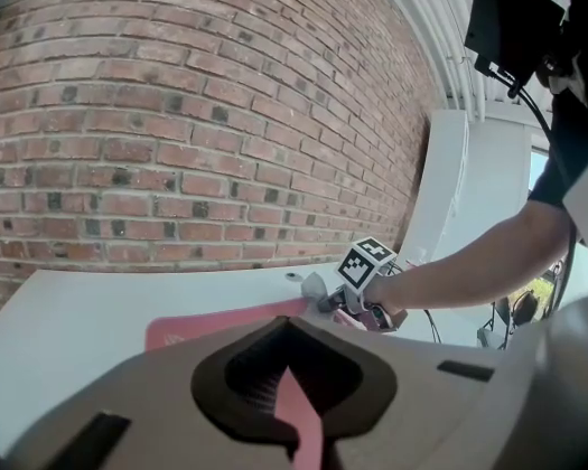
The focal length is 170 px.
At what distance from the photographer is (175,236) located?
362 mm

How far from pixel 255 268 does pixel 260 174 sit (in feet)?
0.967

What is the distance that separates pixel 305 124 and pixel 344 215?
0.405 meters

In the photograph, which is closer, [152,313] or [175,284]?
[152,313]

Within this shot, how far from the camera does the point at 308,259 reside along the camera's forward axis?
679 millimetres

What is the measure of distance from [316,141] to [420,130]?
3.637 feet

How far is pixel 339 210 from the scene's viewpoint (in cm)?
69.7

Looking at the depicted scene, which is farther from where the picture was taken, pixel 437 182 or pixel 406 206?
pixel 406 206

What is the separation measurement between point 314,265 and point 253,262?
0.250 m

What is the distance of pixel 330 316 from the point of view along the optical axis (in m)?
0.359

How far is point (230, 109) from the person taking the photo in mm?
336

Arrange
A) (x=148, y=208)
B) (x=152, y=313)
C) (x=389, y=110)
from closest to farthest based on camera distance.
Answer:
(x=152, y=313)
(x=148, y=208)
(x=389, y=110)

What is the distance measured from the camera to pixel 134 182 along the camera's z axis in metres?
0.272

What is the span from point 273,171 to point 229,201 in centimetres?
15.4

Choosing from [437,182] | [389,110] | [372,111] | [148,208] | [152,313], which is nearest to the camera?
[152,313]

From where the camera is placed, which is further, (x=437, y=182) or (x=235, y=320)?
(x=437, y=182)

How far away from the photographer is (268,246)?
540mm

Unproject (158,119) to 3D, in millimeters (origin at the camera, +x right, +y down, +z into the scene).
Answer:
(-285, -249, 256)

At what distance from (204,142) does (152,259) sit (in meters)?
0.310

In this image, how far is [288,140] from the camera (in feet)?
1.496

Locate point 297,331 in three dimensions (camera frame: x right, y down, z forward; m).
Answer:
(0.002, 0.057, 0.092)

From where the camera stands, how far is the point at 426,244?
41.02 inches

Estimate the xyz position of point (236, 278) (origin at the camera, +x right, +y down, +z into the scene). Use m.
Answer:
(-0.156, 0.119, 0.439)
